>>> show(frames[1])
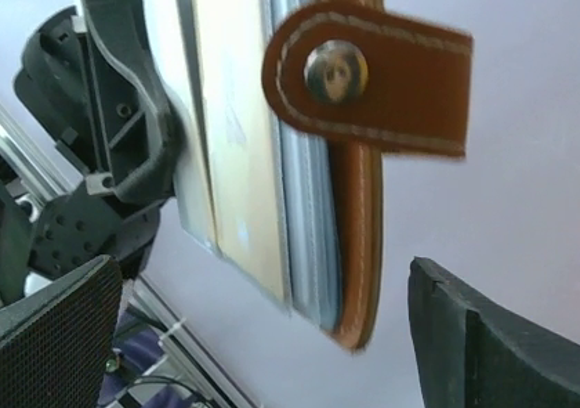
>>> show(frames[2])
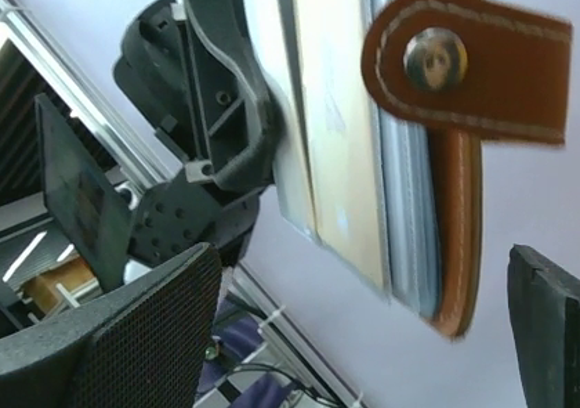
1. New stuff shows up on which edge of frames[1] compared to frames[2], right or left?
right
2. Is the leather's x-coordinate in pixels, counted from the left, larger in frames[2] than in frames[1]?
yes
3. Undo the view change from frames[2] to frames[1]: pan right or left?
left
